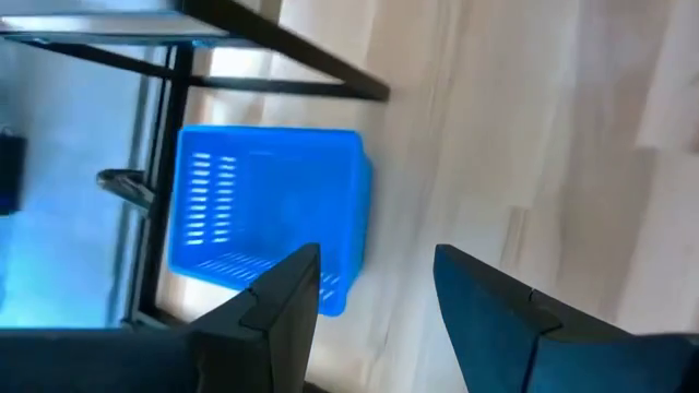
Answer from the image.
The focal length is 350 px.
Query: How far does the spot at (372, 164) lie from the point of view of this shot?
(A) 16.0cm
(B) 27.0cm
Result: B
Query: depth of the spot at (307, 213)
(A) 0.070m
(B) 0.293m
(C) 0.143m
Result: B
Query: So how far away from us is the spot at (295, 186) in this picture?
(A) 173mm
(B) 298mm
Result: B
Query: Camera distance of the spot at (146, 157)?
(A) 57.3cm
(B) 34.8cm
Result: B
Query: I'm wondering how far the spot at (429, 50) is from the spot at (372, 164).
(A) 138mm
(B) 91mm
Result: B
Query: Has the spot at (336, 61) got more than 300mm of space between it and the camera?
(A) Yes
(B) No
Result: B
